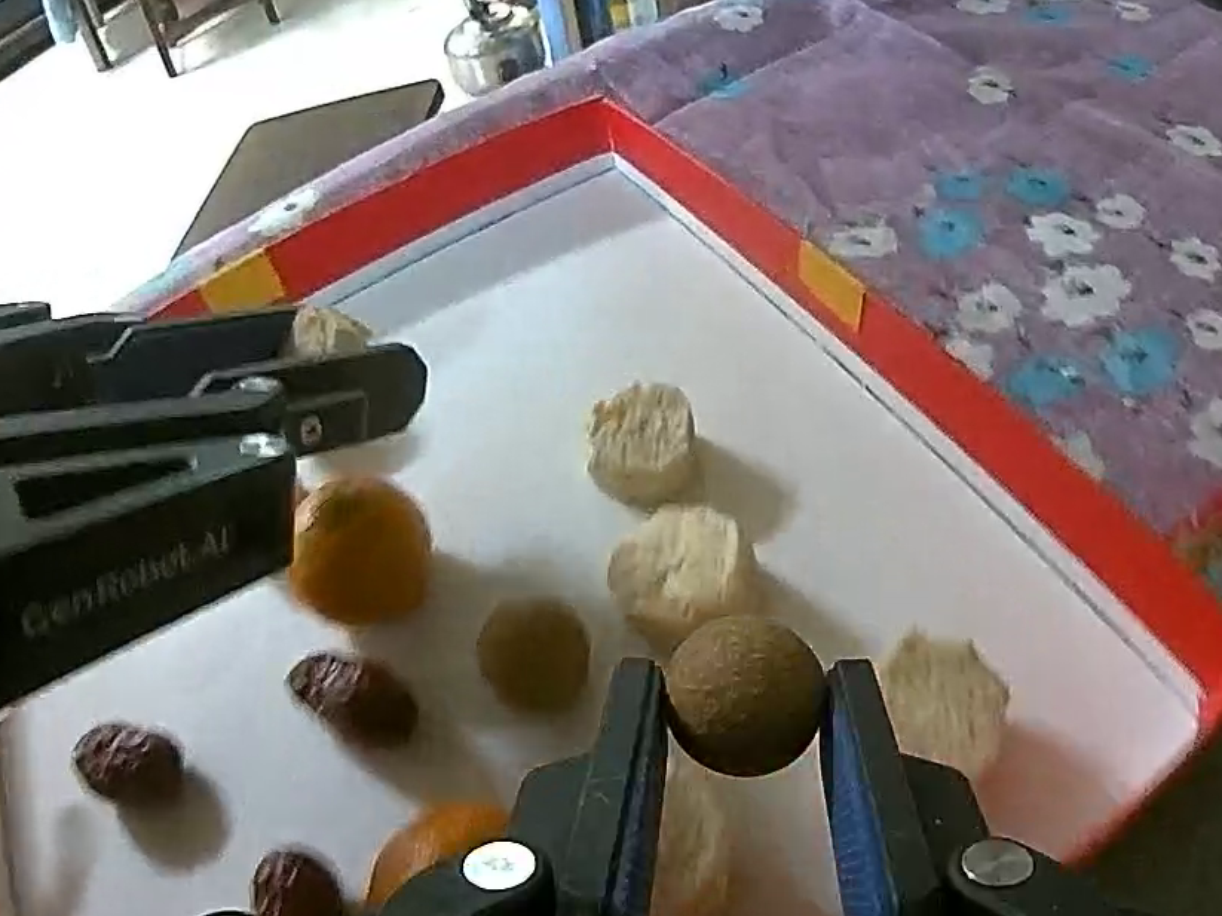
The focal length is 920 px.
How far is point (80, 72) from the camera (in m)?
2.586
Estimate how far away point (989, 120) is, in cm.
30.2
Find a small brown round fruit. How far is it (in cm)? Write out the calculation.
Location: (746, 686)
Opposite edges: (745, 616), (745, 775)
Size in pixels = 775 - 616 = 159 px
Real size ≈ 2.0 cm
Distance = focal length · real size / size in pixels = 920 · 2.0 / 159 = 11.6 cm
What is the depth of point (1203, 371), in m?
0.218
